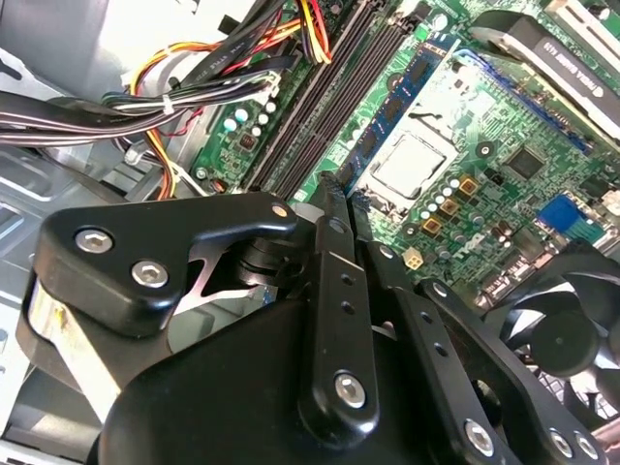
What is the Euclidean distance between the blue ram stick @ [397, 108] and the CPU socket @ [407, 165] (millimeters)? Best guess: 93 mm.
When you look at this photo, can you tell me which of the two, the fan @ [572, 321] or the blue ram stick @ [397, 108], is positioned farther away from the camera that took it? It would be the fan.
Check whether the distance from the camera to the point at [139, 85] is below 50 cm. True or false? True
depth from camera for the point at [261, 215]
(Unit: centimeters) Somewhere near 10.7 cm.
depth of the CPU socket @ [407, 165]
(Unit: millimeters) Maybe 250 mm.
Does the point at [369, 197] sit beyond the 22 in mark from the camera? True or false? False
